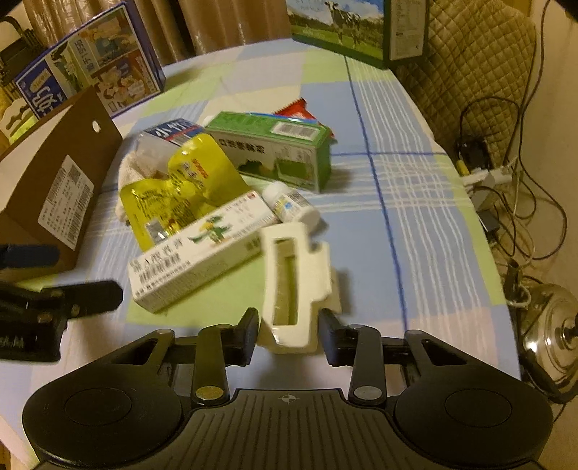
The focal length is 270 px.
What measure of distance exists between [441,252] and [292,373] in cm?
14.7

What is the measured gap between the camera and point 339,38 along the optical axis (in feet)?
1.241

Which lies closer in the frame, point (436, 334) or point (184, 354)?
point (184, 354)

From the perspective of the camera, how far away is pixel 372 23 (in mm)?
299

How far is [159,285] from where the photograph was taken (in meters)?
0.186

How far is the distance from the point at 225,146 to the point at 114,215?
163 millimetres

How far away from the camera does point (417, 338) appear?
8.1 cm

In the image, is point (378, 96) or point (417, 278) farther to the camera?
point (378, 96)

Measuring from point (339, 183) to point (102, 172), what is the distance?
327 mm

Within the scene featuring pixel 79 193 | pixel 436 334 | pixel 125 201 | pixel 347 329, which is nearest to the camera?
pixel 347 329

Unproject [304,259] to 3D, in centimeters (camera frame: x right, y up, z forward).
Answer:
(0.9, -0.5, 15.3)

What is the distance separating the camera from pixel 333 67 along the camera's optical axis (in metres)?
0.380

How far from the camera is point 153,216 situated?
21.6 centimetres

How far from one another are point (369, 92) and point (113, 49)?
1.499 feet

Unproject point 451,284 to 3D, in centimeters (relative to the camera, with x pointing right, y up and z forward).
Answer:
(12.4, -2.6, 17.9)

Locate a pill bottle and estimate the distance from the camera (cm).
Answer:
(291, 206), 20.5 cm

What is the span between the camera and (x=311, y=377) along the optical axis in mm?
163

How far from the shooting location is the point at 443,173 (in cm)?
23.5
